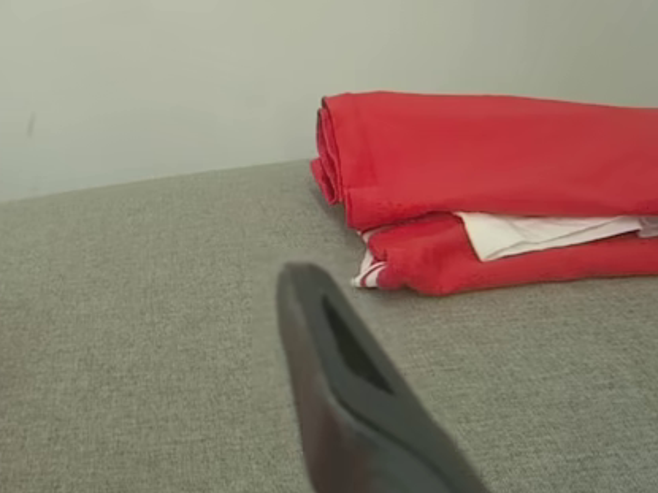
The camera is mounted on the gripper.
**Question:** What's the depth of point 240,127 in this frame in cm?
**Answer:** 61.3 cm.

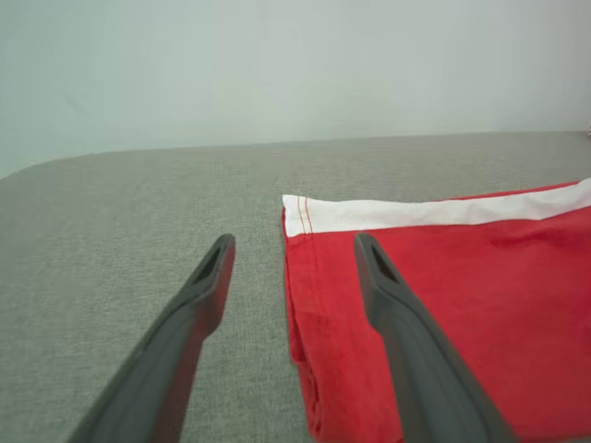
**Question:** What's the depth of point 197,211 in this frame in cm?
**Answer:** 24.6 cm.

